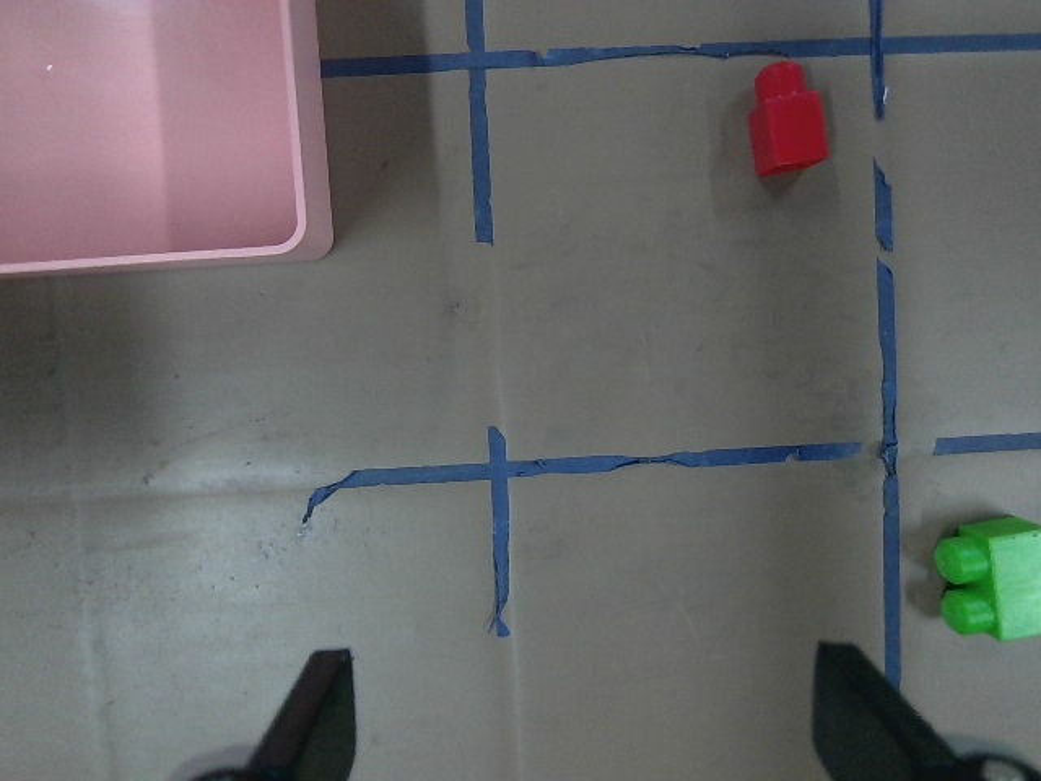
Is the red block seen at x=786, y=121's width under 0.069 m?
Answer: yep
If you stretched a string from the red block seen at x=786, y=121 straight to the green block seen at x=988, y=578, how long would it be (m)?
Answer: 0.29 m
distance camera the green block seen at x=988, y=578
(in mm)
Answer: 437 mm
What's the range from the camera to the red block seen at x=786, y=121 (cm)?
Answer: 41 cm
